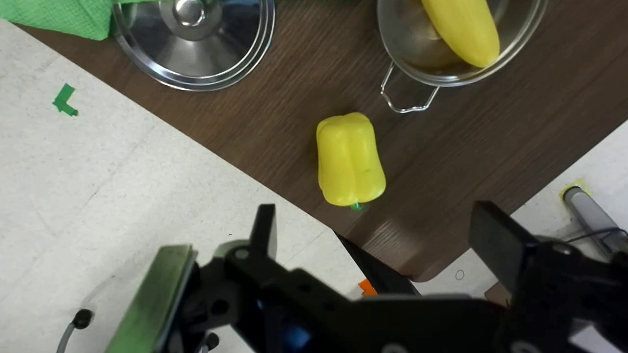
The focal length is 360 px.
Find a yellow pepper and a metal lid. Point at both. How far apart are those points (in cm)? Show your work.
Yellow pepper: at (352, 179), depth ≈ 24.9 cm
Metal lid: at (195, 40), depth ≈ 22.9 cm
Offset in the image plane ≈ 13.5 cm
Depth offset = 24.9 − 22.9 = 2.0 cm
Total distance = √(offset in the image plane² + depth offset²) = √(13.5² + 2.0²) = 13.6 cm
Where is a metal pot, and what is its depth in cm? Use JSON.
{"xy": [422, 54], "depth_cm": 24.5}
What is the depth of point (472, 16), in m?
0.207
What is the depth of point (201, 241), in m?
1.141
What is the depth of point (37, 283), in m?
1.145
